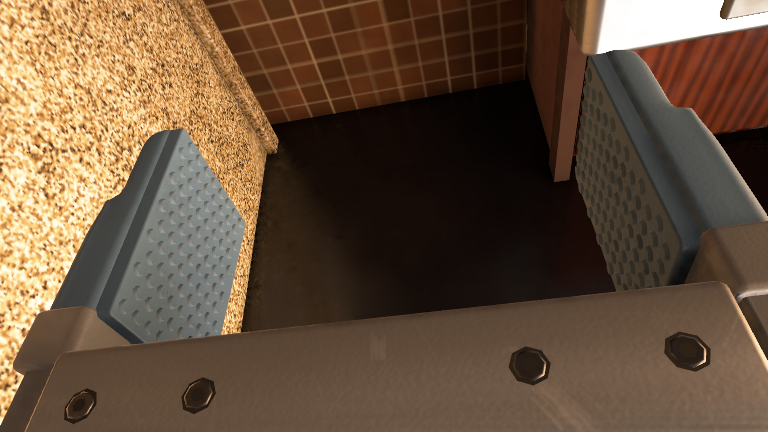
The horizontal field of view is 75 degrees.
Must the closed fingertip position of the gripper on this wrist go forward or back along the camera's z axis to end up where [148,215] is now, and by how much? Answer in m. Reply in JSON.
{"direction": "back", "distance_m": 0.025}

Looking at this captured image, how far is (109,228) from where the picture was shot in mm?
103

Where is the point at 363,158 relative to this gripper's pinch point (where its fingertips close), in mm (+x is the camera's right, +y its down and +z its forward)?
(-50, -119, 1060)

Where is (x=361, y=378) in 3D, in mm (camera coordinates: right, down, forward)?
(-3, 21, 64)

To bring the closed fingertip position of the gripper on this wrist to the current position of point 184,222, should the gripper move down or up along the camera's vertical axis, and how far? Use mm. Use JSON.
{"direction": "down", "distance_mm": 18}

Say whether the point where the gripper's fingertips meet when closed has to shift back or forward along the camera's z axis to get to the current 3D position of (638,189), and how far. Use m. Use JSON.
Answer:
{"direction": "back", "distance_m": 0.042}

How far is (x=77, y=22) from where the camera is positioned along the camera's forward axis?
2.158ft

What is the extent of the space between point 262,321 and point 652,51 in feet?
2.80

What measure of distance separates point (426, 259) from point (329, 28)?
543 mm

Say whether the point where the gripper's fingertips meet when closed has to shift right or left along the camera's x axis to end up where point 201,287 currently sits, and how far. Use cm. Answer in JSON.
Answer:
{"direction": "left", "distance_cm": 4.5}

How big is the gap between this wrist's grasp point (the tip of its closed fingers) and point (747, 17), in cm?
31.6

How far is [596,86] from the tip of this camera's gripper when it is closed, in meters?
0.05

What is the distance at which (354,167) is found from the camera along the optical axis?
46.47 inches

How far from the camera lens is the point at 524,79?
1227 mm

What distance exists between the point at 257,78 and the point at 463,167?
1.749 feet

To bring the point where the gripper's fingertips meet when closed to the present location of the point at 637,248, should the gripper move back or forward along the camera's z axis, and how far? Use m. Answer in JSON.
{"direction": "back", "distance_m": 0.038}

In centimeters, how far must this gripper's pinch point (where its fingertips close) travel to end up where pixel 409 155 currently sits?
104.5

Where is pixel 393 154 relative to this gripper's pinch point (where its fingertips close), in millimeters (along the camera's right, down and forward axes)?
(21, -127, 1048)

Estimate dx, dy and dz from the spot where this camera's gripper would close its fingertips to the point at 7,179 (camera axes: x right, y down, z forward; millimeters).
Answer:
(-391, -21, 393)

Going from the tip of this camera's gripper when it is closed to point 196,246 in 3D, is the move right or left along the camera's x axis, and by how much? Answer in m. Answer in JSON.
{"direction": "left", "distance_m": 0.047}
